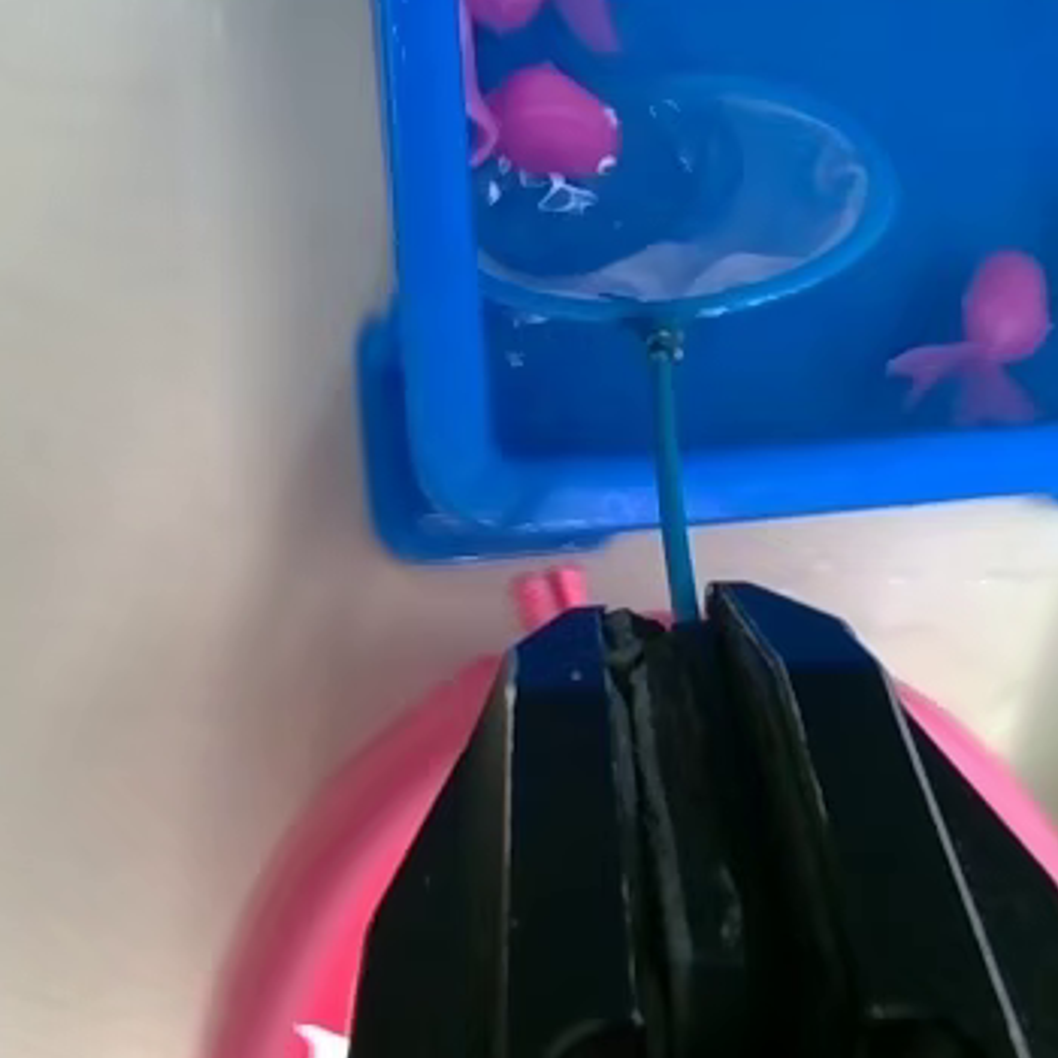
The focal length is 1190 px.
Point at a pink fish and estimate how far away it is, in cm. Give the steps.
Position in the image: (554, 128)
Endpoints: (494, 120), (618, 120)
Apparent size = 618 - 494 = 124 px
Physical size ≈ 2.3 cm
Distance = focal length · physical size / apparent size = 1190 · 2.3 / 124 = 22.1 cm
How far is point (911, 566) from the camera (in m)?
0.24
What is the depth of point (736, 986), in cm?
6.0
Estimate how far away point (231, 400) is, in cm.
21.7
